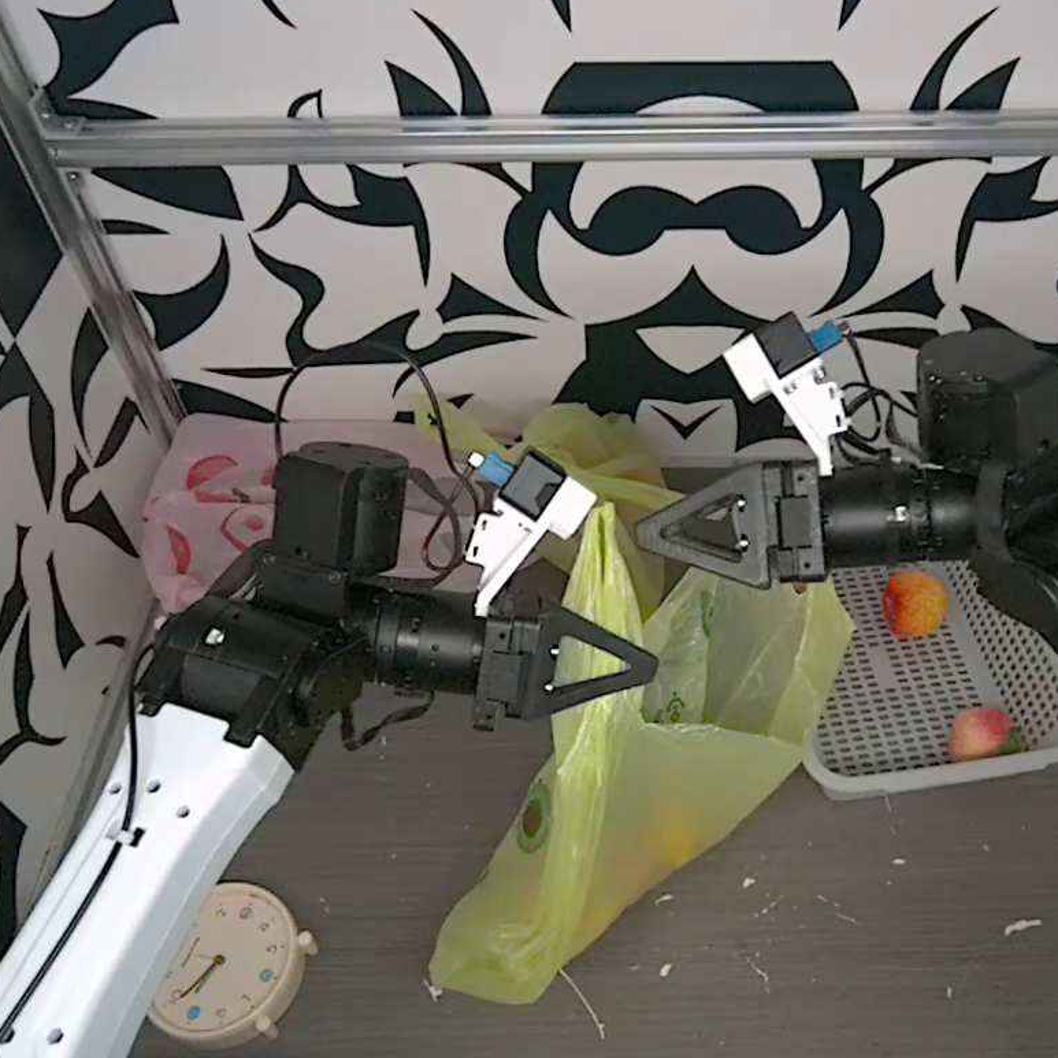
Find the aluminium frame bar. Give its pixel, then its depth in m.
(65, 137), 0.926 m
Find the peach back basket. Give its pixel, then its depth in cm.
(977, 735), 92.9 cm
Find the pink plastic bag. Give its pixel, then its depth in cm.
(199, 520), 110.5 cm
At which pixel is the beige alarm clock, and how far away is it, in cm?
(237, 972), 83.2 cm
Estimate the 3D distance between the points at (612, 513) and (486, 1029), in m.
0.48
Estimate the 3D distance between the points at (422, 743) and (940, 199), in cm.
75.8
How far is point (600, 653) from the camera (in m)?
0.59
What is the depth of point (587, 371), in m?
1.17
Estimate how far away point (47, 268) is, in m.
1.00
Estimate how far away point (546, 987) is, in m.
0.70
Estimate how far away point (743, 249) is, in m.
1.07
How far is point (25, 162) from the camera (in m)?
0.94
